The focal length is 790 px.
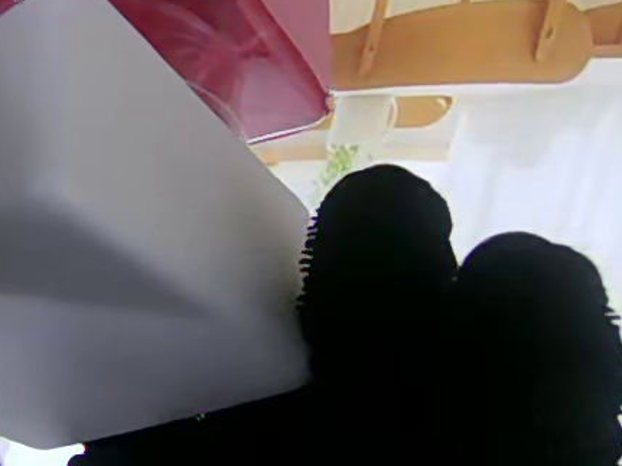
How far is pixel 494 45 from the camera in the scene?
50.4 centimetres

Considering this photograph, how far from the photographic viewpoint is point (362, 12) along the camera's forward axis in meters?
0.579

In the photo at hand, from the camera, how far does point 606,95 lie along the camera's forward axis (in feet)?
1.495

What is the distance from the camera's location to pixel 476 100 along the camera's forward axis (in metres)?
0.497

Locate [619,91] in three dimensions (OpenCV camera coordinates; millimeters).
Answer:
(158, -72, 453)

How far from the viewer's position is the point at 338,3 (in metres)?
0.595

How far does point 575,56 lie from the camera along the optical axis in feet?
1.552

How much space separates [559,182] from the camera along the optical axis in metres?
0.453

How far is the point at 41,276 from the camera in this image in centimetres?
10.0

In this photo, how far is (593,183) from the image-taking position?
0.443 meters
